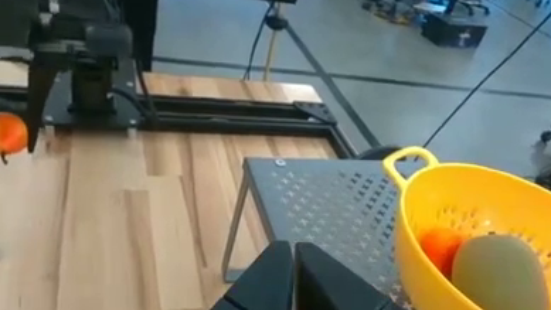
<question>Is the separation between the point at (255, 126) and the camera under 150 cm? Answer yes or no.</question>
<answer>yes</answer>
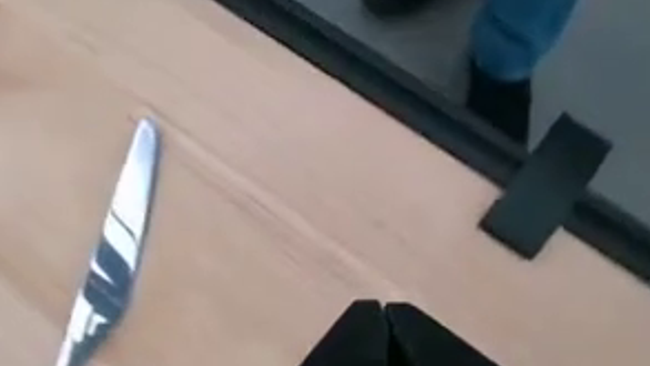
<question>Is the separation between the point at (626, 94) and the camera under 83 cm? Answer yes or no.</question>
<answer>no</answer>
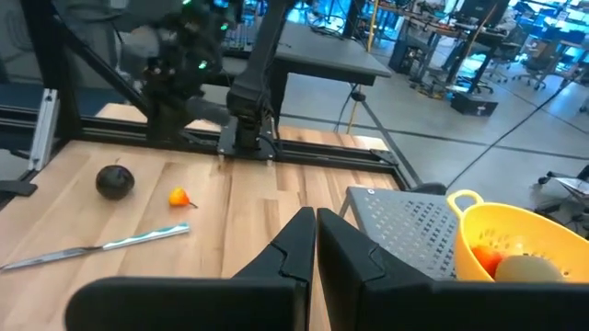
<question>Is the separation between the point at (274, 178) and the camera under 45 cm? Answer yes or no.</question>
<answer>no</answer>
